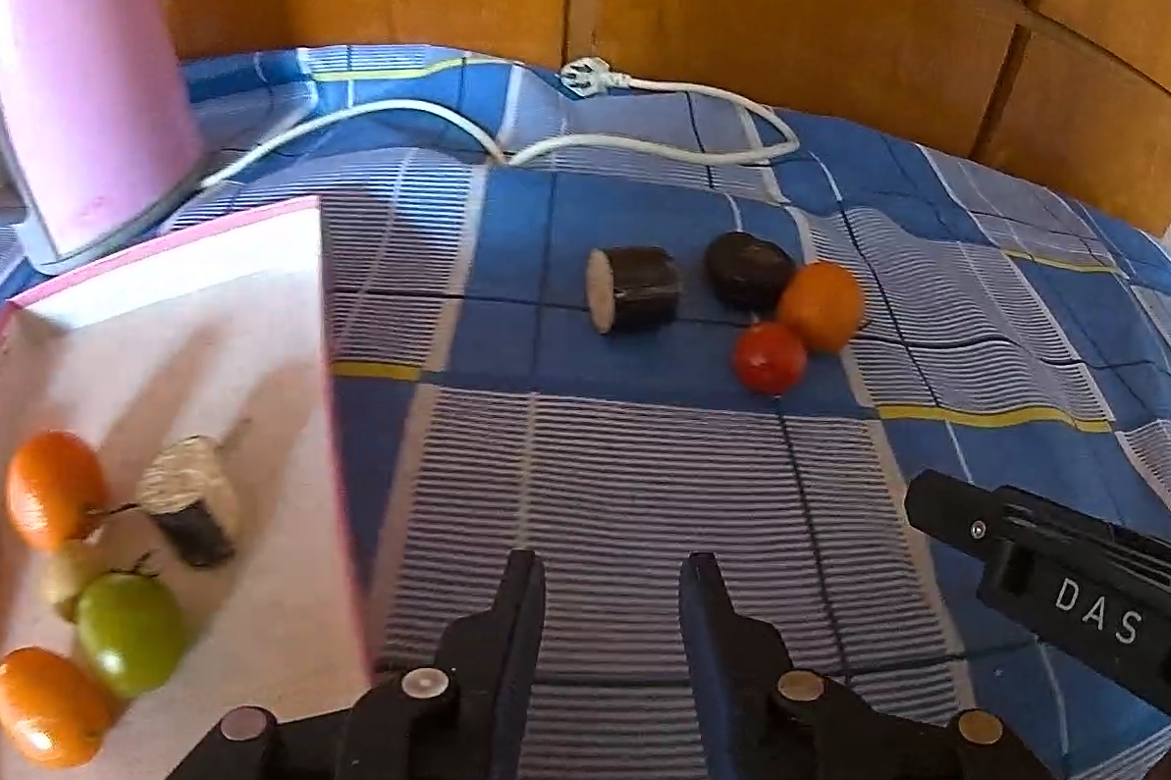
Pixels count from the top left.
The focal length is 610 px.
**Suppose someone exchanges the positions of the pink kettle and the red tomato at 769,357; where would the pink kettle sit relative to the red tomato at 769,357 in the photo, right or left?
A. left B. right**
B.

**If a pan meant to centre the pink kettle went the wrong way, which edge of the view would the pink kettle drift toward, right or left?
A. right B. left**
B.

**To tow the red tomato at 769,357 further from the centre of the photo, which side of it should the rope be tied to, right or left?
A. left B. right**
B.

